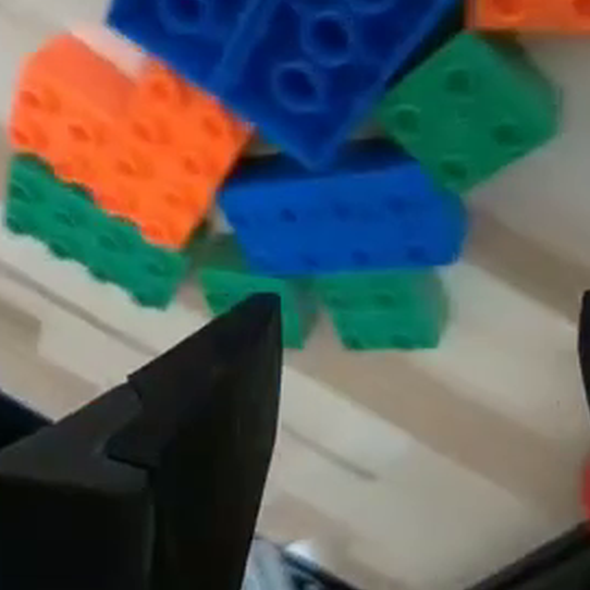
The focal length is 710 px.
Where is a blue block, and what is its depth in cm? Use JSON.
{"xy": [358, 218], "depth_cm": 18.4}
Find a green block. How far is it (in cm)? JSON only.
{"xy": [469, 114], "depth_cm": 15.7}
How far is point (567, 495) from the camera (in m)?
0.260
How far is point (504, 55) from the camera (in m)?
0.152
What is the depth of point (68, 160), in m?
0.207
